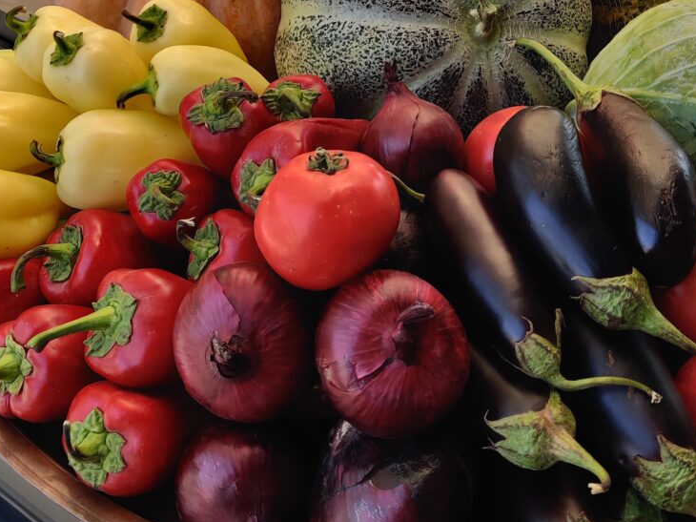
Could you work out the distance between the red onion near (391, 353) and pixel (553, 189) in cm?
12.6 centimeters
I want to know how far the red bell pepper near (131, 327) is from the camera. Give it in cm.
67.7 centimeters
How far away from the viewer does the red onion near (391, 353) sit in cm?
61.0 centimeters
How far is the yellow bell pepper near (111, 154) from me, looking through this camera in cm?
76.7 centimeters
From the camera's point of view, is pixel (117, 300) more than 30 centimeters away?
yes
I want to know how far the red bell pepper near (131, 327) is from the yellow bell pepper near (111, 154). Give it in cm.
13.7 centimeters
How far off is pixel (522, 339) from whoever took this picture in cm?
62.6 centimeters
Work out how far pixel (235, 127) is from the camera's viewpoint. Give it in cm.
74.1 centimeters
